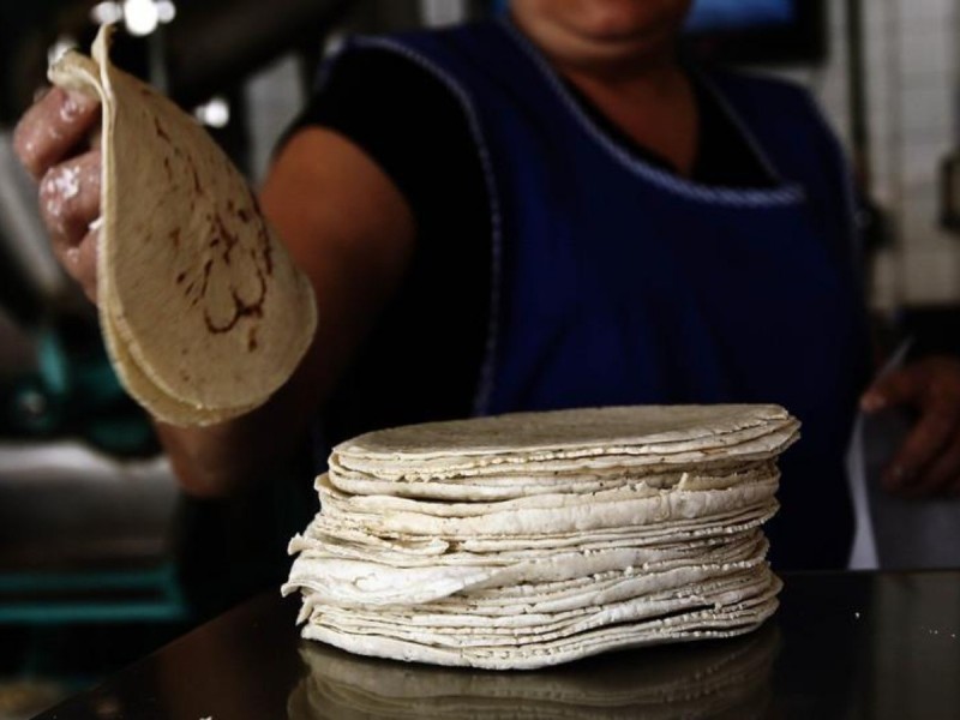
From the viewpoint of this photo, the tortilla seen at (568,433) is seven hundred sixty-nine millimetres away.
Measured in 3D, the distance from the stack of tortilla seen at (543,535) to the held tortilla seen at (186,259) is one hundred fifty-nine millimetres.
The range from the camera to the held tortilla seen at (186,259) is seven hundred forty-five millimetres.
The camera is separated from the spot at pixel (367,261) by one thousand five millimetres.
The spot at pixel (367,261) and the tortilla seen at (568,433) sit about two hundred sixty-one millimetres from each other.
